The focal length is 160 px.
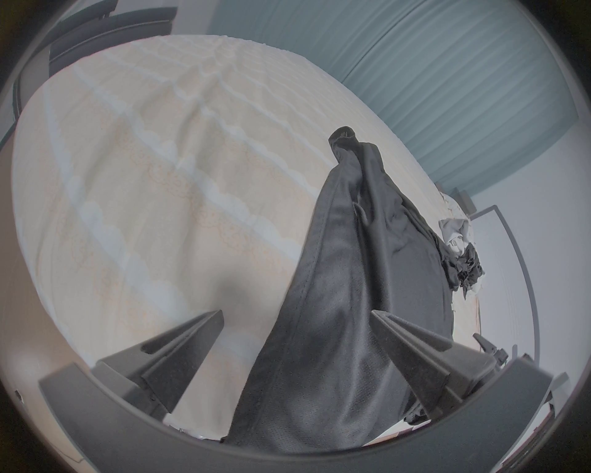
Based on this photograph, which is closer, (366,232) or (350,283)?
(350,283)

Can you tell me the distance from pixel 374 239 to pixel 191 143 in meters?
0.200

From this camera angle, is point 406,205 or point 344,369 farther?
point 406,205

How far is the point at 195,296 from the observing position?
0.079 m

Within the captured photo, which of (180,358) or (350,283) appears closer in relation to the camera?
(180,358)

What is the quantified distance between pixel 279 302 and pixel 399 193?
1.027ft

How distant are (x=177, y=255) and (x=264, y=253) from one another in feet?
0.185

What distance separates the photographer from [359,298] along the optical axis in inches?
5.40

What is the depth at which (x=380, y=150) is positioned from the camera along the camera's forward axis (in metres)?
0.400

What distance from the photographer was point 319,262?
5.10 inches

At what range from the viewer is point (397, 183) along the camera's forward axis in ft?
1.141

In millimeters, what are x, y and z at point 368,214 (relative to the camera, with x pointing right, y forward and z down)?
(92, 186, -26)

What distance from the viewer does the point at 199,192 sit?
101mm

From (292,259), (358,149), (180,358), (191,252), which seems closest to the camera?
(180,358)

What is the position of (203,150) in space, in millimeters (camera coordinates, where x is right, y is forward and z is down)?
(-77, 113, -72)

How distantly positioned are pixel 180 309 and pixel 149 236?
0.047 m

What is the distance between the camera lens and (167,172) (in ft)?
0.304

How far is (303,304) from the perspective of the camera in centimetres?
10.8

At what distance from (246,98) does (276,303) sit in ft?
0.828

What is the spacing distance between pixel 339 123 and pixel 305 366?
0.410 meters

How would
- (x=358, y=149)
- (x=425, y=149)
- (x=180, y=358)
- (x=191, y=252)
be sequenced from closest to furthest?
(x=180, y=358), (x=191, y=252), (x=358, y=149), (x=425, y=149)

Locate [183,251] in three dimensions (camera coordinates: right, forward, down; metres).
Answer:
(-0.067, 0.084, 0.009)

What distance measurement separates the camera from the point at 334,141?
231 mm
